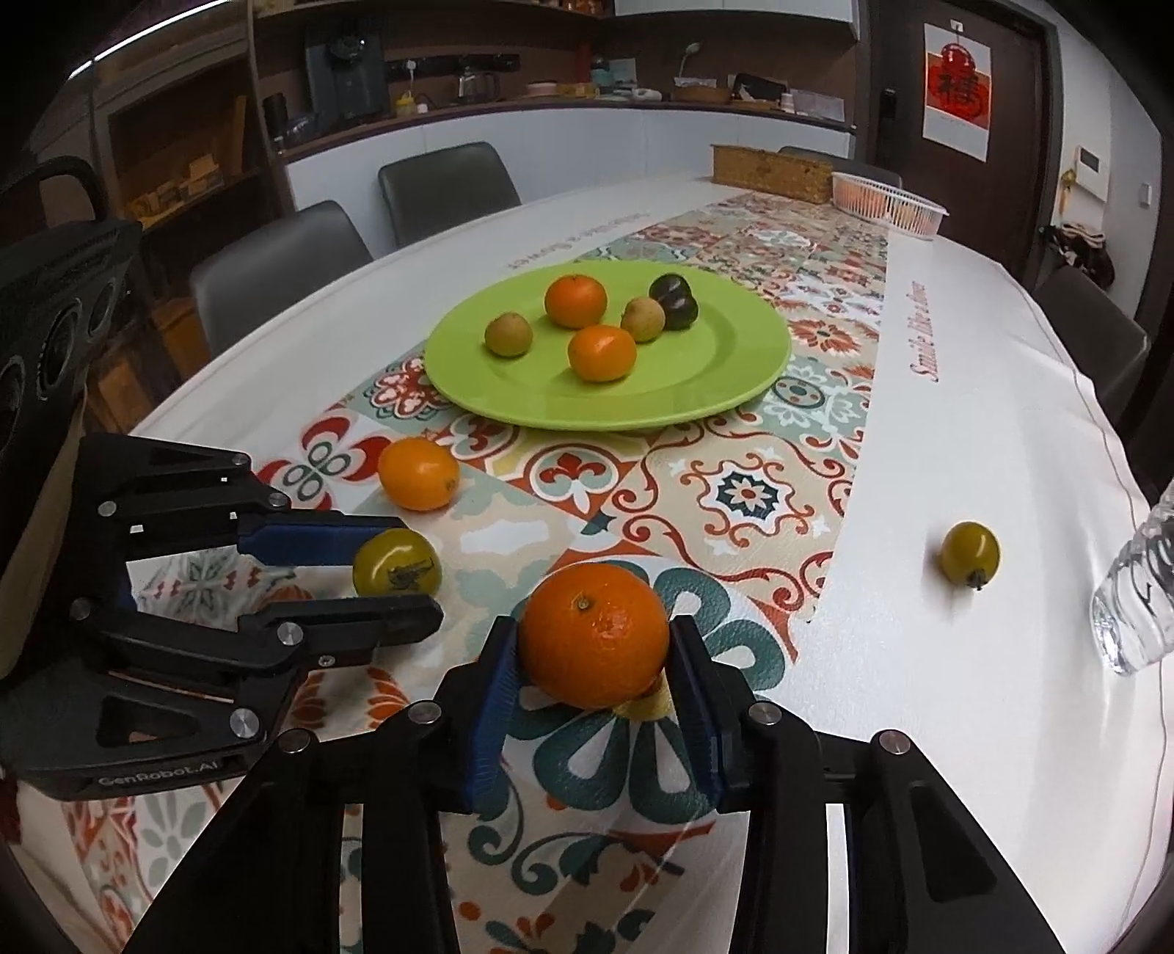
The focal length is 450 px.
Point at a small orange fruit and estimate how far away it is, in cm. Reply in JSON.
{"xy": [601, 352], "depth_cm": 21.4}
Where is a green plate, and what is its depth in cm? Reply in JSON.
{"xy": [687, 376], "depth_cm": 23.0}
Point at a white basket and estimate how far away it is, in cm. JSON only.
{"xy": [862, 197], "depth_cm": 60.8}
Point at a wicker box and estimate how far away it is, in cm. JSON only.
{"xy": [760, 170], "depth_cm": 70.7}
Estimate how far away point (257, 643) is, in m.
0.08
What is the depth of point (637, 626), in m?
0.10
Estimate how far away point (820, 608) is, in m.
0.14
